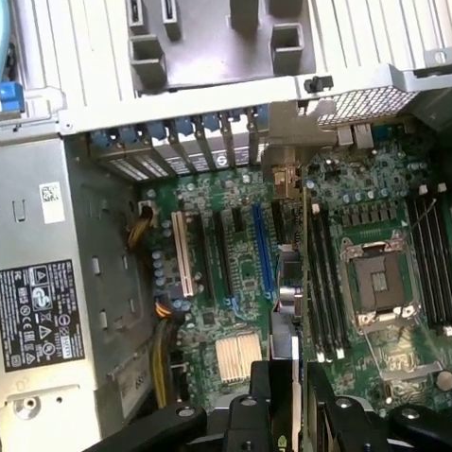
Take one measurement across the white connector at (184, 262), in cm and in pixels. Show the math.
Real span ~ 8.5 cm
Edge pixels: (176, 212), (190, 296)
Apparent span = sqrt((190 - 176)**2 + (296 - 212)**2) = 85 px
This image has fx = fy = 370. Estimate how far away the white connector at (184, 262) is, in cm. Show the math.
Distance = focal length * real span / apparent span = 370 * 8.5 / 85 = 37.0 cm
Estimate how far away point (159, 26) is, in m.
0.42
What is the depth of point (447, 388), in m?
0.38
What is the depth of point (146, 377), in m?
0.33
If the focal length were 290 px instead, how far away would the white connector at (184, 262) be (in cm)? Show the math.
Distance = focal length * real span / apparent span = 290 * 8.5 / 85 = 29.0 cm
